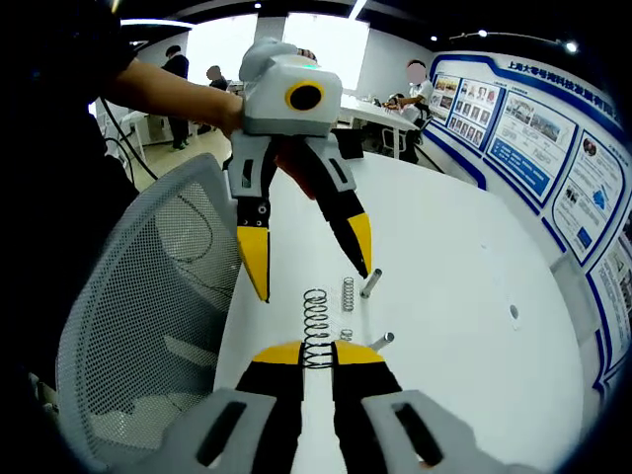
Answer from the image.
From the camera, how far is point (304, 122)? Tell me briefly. Roughly 0.147 metres from the viewpoint.
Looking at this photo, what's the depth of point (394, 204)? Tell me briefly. Roughly 0.510 metres.
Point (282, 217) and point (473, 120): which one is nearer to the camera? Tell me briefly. Point (282, 217), it seems.
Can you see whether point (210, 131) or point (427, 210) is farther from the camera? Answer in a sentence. Point (210, 131) is further.
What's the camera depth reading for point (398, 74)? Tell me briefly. Close to 3.059 metres.
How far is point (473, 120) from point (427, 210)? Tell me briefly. Roughly 3.055 metres in a straight line.
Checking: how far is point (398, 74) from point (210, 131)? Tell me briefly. Around 3.942 metres.
